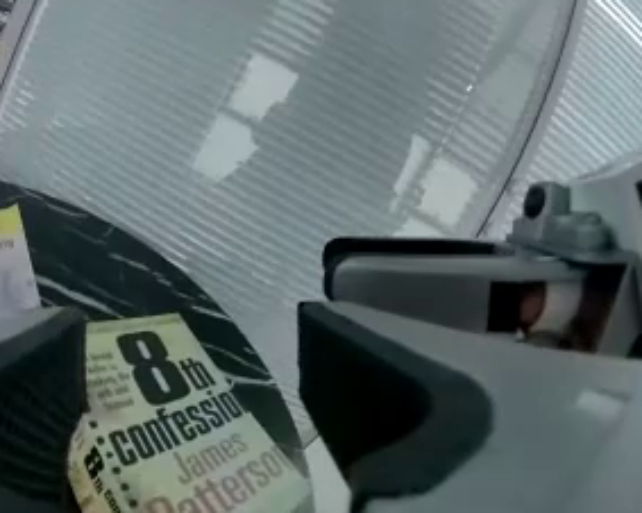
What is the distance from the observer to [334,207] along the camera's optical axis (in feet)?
2.249

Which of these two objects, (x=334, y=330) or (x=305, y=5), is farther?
(x=305, y=5)

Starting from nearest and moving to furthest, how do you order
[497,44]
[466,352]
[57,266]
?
[466,352] < [57,266] < [497,44]

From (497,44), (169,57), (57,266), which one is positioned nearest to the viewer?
(57,266)

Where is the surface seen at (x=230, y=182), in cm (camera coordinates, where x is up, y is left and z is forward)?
(13.8, 17.0, 63.9)

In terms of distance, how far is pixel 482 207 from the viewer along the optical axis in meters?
0.732

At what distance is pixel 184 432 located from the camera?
0.998 ft

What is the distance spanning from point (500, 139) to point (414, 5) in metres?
0.316

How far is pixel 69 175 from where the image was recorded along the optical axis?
585 mm

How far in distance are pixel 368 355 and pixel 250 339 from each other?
727 millimetres

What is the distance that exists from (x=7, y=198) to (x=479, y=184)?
0.906m

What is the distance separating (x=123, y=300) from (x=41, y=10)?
0.650 meters

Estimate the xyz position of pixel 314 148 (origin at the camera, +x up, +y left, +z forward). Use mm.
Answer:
(199, 6, 637)

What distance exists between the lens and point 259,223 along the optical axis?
2.221ft

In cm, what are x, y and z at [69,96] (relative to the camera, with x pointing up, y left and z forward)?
(31.2, 51.0, 52.0)

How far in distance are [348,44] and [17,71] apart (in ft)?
2.394

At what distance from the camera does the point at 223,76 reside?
560mm

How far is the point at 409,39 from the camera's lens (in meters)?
0.587

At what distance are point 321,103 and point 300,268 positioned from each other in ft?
1.082

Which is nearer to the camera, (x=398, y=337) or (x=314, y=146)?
(x=398, y=337)

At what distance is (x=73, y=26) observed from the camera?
18.19 inches

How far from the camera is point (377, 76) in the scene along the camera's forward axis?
60.4 centimetres

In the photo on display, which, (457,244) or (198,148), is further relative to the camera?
(198,148)
